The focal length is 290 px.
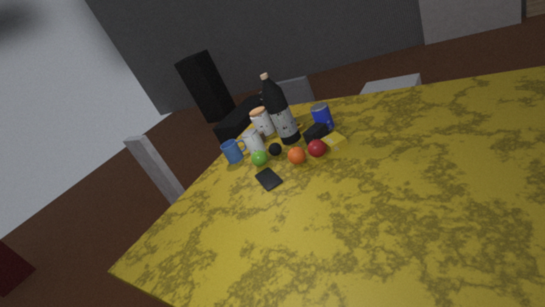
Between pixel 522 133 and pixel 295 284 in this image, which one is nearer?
pixel 295 284

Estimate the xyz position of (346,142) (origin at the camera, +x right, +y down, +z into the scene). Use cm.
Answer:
(27.1, -3.9, 106.7)

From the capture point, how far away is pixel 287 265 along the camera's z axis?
73.2 cm

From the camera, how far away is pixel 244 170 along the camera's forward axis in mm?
1225

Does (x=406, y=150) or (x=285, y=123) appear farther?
(x=285, y=123)

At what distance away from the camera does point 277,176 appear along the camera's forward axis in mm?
1066

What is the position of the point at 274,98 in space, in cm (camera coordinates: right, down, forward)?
(0.8, -21.4, 114.4)

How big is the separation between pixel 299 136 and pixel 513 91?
74.2 centimetres

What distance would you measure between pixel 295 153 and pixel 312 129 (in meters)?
0.150

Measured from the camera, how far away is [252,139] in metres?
1.230

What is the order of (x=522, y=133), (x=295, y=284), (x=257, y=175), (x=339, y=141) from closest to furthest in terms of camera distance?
(x=295, y=284), (x=522, y=133), (x=339, y=141), (x=257, y=175)

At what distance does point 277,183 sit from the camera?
103.1 centimetres

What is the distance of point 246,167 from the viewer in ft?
4.069

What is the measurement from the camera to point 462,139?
2.786ft

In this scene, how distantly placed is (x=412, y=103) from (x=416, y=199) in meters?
0.523

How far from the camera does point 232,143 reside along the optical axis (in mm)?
1341

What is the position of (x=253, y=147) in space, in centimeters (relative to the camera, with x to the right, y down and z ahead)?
(-8.0, -2.7, 124.7)

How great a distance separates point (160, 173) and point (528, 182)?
2246 mm

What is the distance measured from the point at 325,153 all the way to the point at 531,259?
25.01 inches

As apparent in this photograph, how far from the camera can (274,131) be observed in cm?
141.4

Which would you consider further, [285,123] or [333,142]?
[285,123]

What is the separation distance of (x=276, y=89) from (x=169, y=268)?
73.3cm

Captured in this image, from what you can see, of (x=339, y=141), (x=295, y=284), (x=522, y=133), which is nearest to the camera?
(x=295, y=284)
